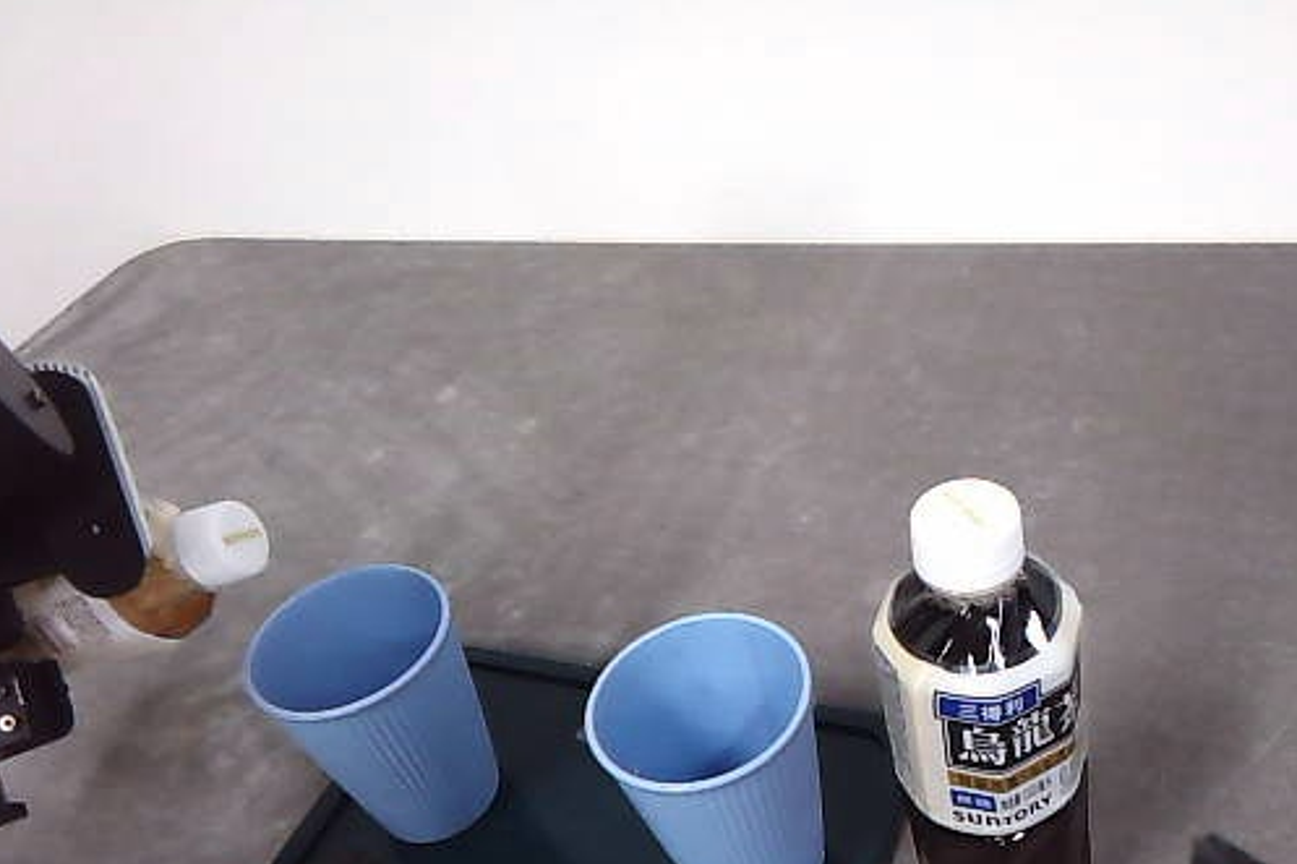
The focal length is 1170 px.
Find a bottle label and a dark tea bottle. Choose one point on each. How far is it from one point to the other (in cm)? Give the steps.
Bottle label: at (987, 745), depth ~ 34.1 cm
Dark tea bottle: at (977, 627), depth ~ 32.6 cm
Difference across the image ~ 3.5 cm
Depth difference = 34.1 - 32.6 = 1.5 cm
Total distance = sqrt(difference across the image**2 + depth difference**2) = sqrt(3.5**2 + 1.5**2) = 3.8 cm
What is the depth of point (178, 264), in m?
1.007
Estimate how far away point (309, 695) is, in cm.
49.4
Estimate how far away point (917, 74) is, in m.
0.743
